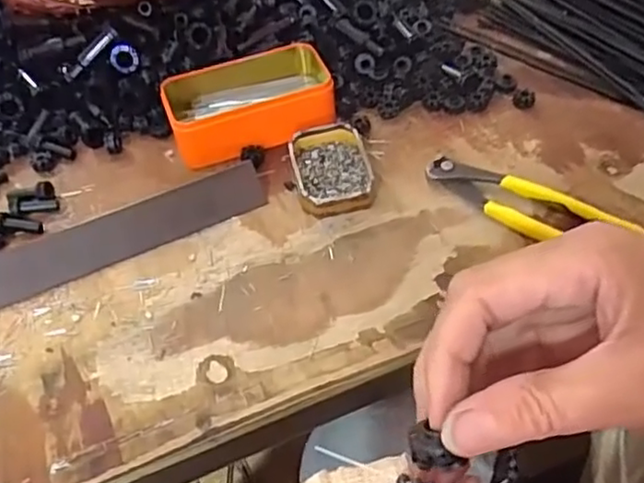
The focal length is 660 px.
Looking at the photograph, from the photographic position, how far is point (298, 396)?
42.9 centimetres

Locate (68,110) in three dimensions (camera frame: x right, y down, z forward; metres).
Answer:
(-0.233, -0.121, 0.606)

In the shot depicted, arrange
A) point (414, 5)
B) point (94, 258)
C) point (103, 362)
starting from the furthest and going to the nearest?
1. point (414, 5)
2. point (94, 258)
3. point (103, 362)

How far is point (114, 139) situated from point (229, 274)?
0.185 metres

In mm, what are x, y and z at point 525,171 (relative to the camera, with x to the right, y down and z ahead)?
(165, -56, 533)

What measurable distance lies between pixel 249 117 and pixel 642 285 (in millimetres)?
416

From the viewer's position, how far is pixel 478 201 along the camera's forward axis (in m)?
0.513

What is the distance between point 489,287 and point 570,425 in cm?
4.8

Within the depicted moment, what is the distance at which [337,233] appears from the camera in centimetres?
51.4

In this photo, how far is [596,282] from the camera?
0.207 meters

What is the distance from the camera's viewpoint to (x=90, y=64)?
601 mm

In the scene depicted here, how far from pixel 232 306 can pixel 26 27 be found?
0.347 metres

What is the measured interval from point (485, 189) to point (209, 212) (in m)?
0.221

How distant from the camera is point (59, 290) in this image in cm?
49.5

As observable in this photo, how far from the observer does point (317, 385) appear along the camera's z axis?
16.92 inches

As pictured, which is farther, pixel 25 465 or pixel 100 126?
pixel 100 126

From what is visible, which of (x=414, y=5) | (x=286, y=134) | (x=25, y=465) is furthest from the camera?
(x=414, y=5)

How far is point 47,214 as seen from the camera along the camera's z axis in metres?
0.542

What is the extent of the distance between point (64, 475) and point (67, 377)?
0.226 ft

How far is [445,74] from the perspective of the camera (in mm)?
594

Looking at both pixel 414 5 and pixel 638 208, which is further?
pixel 414 5

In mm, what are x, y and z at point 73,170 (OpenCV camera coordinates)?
(-220, -63, 582)
